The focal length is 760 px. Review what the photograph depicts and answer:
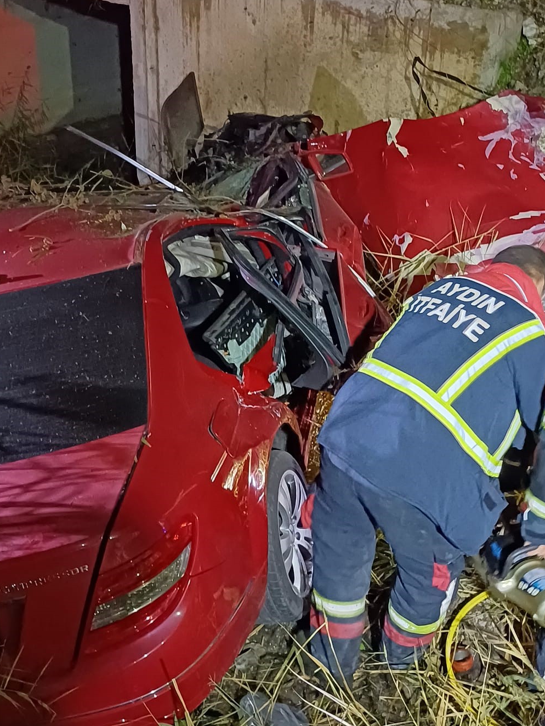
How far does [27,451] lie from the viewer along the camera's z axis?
2.29 m

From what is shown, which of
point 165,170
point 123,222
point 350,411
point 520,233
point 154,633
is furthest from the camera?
point 165,170

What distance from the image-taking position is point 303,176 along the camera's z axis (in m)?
4.09

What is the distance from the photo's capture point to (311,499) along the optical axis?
9.76ft

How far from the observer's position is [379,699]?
274 cm

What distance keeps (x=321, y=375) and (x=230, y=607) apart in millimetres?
1308

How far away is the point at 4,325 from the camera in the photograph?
260 centimetres

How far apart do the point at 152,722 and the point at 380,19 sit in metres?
5.17

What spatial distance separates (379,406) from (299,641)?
1081mm

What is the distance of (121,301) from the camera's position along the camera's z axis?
8.44 feet

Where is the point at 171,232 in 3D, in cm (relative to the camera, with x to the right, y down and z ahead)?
(-38, -49, 283)

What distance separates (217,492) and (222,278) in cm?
130

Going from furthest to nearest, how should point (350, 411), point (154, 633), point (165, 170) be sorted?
point (165, 170)
point (350, 411)
point (154, 633)

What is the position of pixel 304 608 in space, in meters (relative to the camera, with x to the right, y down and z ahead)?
(0.12, 0.95, 2.96)

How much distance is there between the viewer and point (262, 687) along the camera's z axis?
2.76 meters

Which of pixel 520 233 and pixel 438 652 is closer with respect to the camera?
pixel 438 652

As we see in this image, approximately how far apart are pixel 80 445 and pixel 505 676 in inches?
68.0

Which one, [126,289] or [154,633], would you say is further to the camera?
[126,289]

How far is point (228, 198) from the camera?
4.39 meters

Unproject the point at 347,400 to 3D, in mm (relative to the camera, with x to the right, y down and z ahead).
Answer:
(250, 124, 2532)

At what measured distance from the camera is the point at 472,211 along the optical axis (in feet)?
14.2

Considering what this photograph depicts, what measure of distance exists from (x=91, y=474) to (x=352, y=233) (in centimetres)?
224

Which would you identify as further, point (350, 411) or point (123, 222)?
point (123, 222)
